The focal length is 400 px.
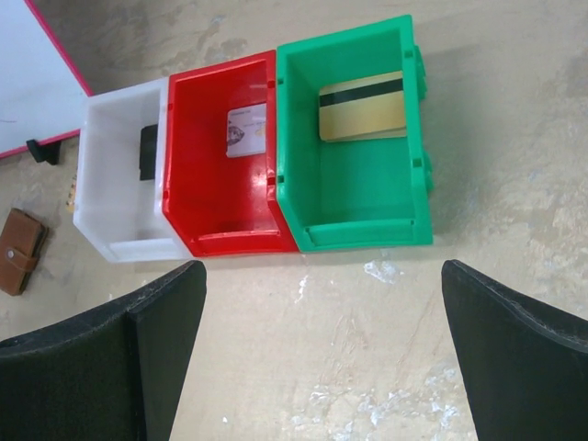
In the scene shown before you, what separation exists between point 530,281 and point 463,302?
0.780ft

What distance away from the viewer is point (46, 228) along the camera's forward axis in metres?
0.577

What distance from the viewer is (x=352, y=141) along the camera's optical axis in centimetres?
39.7

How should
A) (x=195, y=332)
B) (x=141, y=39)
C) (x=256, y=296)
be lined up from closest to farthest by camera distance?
(x=195, y=332) → (x=256, y=296) → (x=141, y=39)

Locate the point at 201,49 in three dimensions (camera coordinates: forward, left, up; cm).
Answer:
(50.7, 11.3, 21.2)

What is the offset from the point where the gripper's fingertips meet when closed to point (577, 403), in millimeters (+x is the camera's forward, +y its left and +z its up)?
(-84, -39, -15)

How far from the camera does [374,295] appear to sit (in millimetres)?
366

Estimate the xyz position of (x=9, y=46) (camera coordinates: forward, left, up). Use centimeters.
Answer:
(47.9, 32.0, 19.7)

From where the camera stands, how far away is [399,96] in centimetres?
37.3

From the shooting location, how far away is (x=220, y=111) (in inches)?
17.78

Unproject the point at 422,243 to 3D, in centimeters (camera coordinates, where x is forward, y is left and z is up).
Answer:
(32.6, -10.7, -1.9)

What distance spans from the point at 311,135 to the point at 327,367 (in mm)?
224

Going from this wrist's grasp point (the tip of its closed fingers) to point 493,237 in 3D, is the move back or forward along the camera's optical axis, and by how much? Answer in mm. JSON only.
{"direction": "forward", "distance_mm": 180}

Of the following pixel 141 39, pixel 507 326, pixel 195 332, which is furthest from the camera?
pixel 141 39

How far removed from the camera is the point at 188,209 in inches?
16.01

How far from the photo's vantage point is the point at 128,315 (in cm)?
9.6

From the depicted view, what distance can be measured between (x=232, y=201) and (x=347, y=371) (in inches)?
8.44

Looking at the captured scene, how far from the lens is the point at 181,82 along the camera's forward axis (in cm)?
40.5

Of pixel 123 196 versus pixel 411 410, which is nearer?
pixel 411 410

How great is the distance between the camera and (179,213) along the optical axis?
39.5 centimetres

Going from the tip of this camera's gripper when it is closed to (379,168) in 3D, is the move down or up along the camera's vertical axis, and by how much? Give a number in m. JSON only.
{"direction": "up", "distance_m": 0.068}

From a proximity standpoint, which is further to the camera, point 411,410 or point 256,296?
point 256,296

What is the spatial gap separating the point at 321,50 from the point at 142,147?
0.889ft

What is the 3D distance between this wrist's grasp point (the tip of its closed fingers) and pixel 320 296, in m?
0.247

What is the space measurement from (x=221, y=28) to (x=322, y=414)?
45.2cm

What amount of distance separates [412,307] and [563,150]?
185 mm
